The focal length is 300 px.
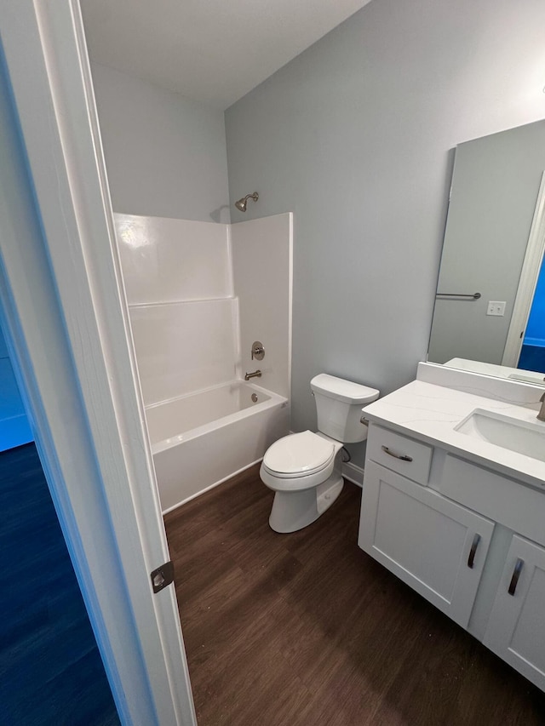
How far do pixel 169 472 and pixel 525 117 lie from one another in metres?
2.32

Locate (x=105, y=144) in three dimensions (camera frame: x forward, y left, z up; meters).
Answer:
(1.92, 1.05, 1.38)

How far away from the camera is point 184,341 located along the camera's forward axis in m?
2.43

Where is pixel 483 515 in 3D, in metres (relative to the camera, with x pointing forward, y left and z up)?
(0.99, -0.68, -0.50)

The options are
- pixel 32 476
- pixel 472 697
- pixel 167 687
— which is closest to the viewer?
pixel 167 687

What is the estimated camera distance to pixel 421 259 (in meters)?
1.51

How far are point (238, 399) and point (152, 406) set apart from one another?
75cm

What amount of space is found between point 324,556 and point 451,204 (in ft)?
5.90

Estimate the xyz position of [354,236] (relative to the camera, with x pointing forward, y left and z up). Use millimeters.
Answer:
(1741, -470, 726)

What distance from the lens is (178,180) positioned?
221 cm

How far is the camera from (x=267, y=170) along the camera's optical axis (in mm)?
2102

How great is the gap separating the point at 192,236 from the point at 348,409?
1737mm

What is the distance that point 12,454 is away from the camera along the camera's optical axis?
7.97 feet

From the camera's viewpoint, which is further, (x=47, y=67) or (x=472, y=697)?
(x=472, y=697)

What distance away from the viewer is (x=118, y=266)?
0.39m

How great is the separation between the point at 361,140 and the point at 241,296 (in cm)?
137

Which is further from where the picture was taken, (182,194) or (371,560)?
(182,194)

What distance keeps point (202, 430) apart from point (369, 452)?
1.07m

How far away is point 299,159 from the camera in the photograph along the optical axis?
189 cm

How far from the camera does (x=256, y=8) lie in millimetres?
1434

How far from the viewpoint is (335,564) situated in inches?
59.8

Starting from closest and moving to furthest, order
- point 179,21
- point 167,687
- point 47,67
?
point 47,67, point 167,687, point 179,21

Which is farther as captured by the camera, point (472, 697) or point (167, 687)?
point (472, 697)
